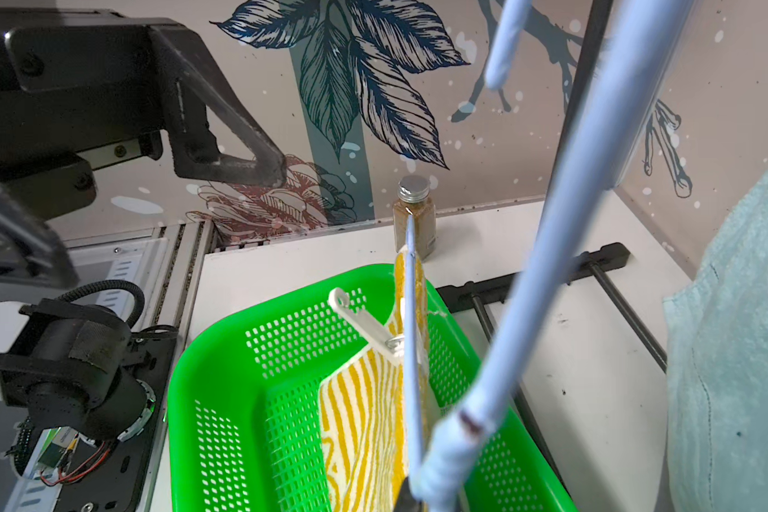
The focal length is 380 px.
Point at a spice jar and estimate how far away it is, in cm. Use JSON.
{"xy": [413, 192], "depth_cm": 50.7}
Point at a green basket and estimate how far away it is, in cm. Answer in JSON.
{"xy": [247, 464], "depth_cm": 38.1}
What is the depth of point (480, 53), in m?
0.559
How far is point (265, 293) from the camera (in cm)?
54.4
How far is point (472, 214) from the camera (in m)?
0.653
